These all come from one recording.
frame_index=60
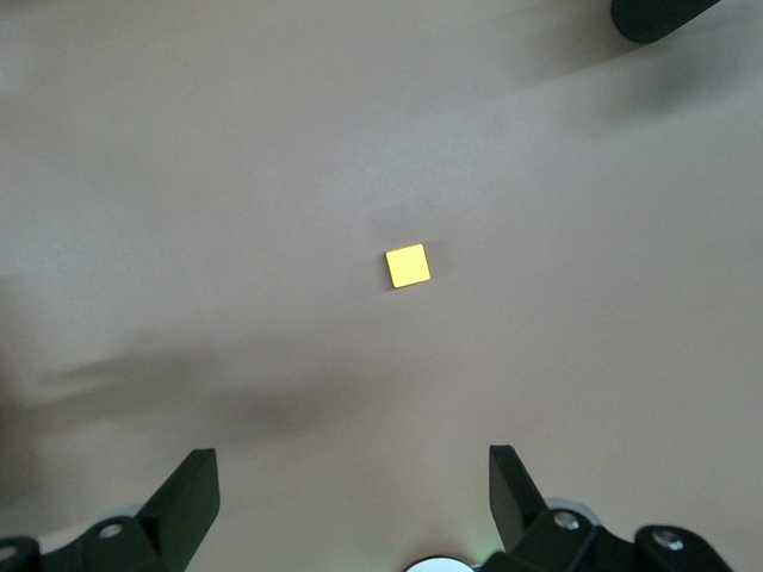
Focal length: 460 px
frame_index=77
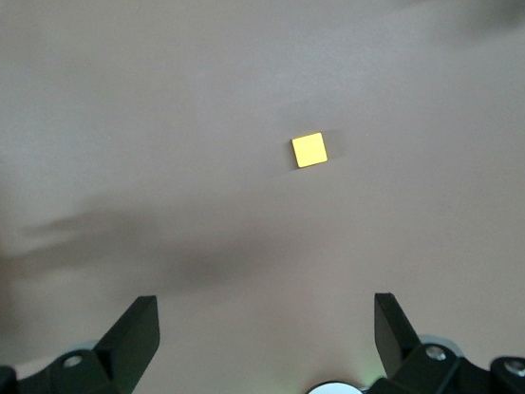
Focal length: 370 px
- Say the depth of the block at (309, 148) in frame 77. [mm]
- 628 mm
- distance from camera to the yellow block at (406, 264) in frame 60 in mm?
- 629 mm
